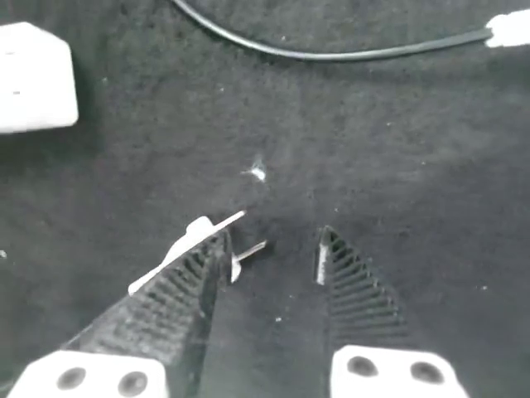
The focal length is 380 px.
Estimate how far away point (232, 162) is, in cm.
13.1
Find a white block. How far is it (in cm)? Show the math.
Pixel: (33, 79)
Opposite edges: (39, 28), (39, 128)
Size in pixels = 128 - 28 = 100 px
True size ~ 3.3 cm
Depth = focal length * true size / size in pixels = 380 * 3.3 / 100 = 12.5 cm
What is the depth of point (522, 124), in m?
0.12
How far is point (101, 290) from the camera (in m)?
0.14
